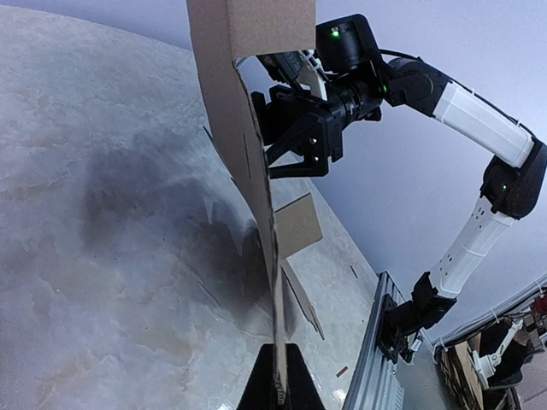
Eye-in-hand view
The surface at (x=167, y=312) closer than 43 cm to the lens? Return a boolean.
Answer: true
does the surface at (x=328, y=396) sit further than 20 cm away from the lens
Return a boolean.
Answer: true
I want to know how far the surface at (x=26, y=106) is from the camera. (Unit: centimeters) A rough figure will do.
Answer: around 22 cm
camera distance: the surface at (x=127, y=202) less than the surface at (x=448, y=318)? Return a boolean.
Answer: true
